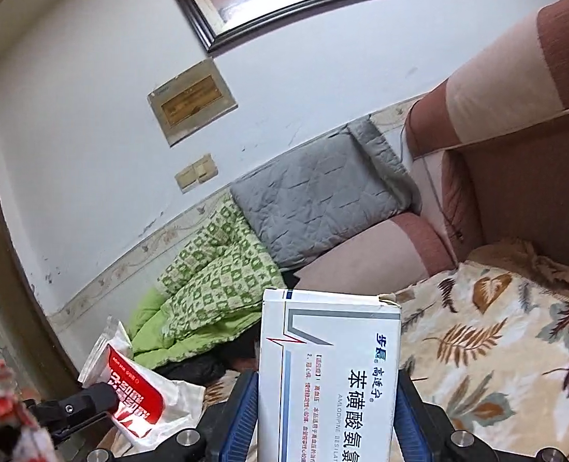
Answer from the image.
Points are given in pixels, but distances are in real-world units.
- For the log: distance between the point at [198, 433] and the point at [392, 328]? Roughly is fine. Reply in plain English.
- The Euclidean distance from the point at [198, 433] to the point at [392, 328] measures 7 cm.
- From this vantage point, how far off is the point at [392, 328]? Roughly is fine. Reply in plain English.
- From the look of it, the point at [392, 328] is 10 cm from the camera.
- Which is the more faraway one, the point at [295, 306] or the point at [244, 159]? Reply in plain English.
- In terms of distance to the camera, between the point at [295, 306] and the point at [244, 159] the larger belongs to the point at [244, 159].
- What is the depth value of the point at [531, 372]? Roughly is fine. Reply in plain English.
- The camera sees the point at [531, 372] at a depth of 32 cm.
